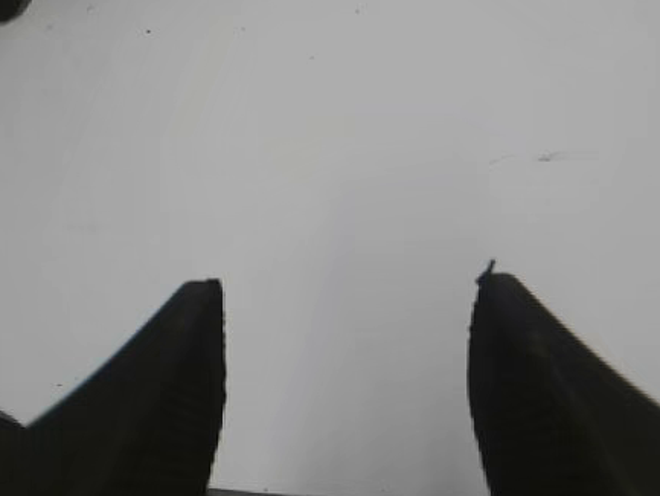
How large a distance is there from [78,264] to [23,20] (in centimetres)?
12.6

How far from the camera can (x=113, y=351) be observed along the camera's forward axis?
0.265m

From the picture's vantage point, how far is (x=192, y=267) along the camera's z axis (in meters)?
0.278

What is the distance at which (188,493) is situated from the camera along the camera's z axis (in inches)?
3.98

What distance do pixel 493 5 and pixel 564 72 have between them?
4.7 cm

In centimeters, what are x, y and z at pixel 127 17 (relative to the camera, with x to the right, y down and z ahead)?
(-9.0, -10.2, 33.0)

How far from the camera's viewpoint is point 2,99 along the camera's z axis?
31.1 centimetres

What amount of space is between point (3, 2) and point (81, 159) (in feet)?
0.290

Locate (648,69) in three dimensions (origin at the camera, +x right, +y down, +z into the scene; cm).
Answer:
(13.8, -7.7, 31.5)

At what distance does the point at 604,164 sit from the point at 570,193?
20 millimetres

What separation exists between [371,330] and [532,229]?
74 millimetres

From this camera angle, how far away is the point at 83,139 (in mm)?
302

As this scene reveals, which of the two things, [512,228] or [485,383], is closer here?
[485,383]

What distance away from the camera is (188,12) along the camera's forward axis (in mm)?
331

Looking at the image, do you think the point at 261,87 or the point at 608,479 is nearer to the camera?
the point at 608,479

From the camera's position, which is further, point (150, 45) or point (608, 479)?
point (150, 45)

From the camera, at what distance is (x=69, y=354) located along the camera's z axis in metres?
0.264

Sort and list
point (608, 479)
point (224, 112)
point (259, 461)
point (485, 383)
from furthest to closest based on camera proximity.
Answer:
point (224, 112) > point (259, 461) > point (485, 383) > point (608, 479)

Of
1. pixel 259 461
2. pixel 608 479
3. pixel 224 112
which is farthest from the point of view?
pixel 224 112

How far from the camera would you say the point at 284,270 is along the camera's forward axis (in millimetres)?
277

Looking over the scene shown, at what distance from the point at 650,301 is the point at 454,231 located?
74mm

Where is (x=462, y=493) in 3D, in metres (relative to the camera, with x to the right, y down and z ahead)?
(0.042, 0.077, 0.244)

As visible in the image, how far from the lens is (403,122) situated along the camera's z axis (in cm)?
30.4
